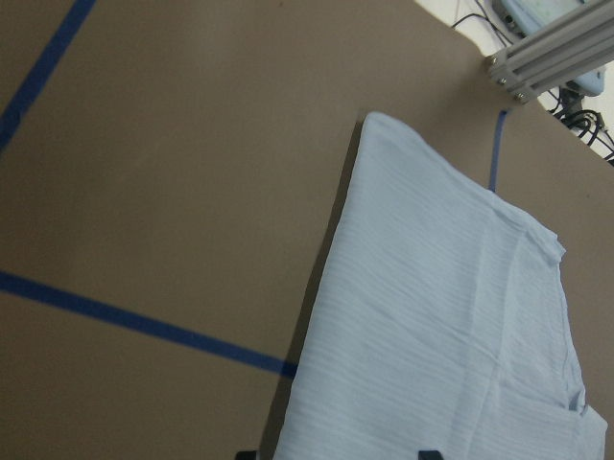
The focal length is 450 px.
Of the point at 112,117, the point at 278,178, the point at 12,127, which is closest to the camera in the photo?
the point at 12,127

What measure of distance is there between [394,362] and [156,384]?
18.1 cm

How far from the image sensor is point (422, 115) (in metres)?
0.44

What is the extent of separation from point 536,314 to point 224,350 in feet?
1.13

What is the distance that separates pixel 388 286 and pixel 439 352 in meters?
0.07

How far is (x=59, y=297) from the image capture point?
244 millimetres

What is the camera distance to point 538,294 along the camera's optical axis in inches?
18.77

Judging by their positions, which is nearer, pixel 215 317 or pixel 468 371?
pixel 215 317

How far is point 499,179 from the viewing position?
482 millimetres

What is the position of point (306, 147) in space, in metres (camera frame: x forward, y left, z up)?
(0.354, 0.001, 0.068)

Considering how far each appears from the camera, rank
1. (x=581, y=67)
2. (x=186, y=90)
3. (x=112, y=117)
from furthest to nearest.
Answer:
(x=581, y=67) → (x=186, y=90) → (x=112, y=117)

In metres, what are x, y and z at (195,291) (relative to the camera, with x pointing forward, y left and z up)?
(0.284, 0.071, -0.038)

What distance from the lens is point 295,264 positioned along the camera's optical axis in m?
0.33

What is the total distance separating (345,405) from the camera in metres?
0.32

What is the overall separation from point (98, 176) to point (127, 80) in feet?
0.23

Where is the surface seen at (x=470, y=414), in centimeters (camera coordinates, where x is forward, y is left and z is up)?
(38.1, -14.0, -15.6)

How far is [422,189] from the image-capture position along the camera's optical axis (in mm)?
412

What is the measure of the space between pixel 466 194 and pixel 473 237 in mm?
43

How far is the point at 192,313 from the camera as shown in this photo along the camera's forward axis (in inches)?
11.02

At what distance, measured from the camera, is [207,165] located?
1.005 ft

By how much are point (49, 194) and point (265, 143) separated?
148 mm

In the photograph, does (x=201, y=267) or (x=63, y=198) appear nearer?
(x=63, y=198)

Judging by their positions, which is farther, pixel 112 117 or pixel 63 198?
pixel 112 117
